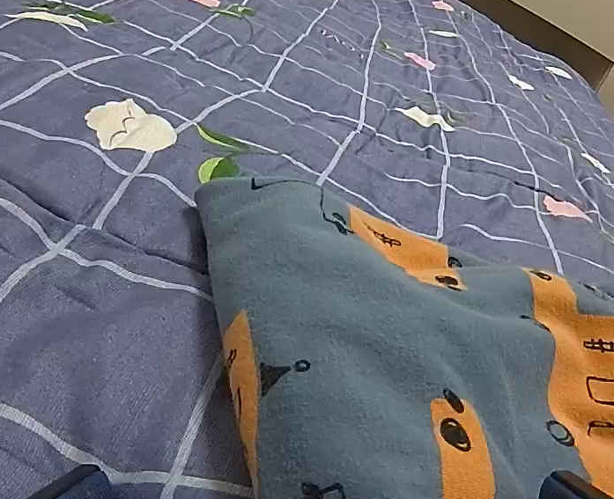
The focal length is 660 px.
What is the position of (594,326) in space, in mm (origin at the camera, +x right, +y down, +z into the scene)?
(92, 23, 196)

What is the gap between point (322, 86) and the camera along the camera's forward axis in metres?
0.468

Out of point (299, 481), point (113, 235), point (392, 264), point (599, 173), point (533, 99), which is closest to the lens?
point (299, 481)

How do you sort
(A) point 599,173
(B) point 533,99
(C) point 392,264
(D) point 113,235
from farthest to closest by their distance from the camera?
(B) point 533,99 → (A) point 599,173 → (D) point 113,235 → (C) point 392,264

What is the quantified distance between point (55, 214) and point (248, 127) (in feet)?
0.457

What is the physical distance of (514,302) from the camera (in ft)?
0.640

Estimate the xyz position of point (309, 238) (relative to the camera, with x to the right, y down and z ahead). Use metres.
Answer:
(0.001, -0.003, 0.190)

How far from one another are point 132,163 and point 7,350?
0.369 ft

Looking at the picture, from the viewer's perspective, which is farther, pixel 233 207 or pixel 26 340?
pixel 233 207

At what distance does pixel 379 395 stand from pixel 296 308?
3.5 cm

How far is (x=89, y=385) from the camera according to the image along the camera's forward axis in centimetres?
15.9

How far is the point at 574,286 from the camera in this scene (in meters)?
0.207

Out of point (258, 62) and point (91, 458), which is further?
point (258, 62)

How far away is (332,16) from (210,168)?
541mm

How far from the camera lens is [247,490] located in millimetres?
147

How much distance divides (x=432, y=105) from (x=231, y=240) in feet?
1.304

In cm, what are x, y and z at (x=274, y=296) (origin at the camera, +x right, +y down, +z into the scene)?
(-0.8, 1.2, 17.1)

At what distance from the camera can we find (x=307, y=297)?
0.553 feet

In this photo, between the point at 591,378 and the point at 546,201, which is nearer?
the point at 591,378

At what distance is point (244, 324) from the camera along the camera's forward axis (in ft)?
0.546

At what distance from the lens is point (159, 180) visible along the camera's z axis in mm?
249

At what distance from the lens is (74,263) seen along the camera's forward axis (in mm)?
195

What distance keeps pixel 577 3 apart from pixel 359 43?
1.286 m
